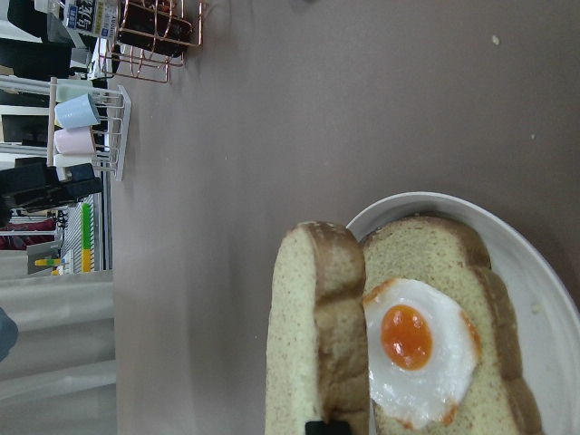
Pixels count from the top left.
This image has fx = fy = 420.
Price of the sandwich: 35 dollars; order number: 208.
Check whether the surface at (419, 173) lies at a greater depth than the surface at (536, 338). Return a boolean.
=> True
Of the two, the surface at (505, 285) and the surface at (384, 206), which one is farther back?
=> The surface at (384, 206) is more distant.
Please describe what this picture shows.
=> A slice of bread is held upright above a white plate on which a fried egg rests on another slice of bread, with a rack of cups and a wire basket visible in the background.
So how far away from us is the bottom slice at (435, 245) in this picture in inches? No need to be exact.
=> Estimated at 10 in.
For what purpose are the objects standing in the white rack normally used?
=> Holding drinks
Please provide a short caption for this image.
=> A sandwich with a fried egg being assembled on a white plate.
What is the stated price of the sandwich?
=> 35 dollars
Order the fried egg at (418, 350) and the surface at (293, 314) by distance to the camera: which is closest?
=> The surface at (293, 314) sits closer.
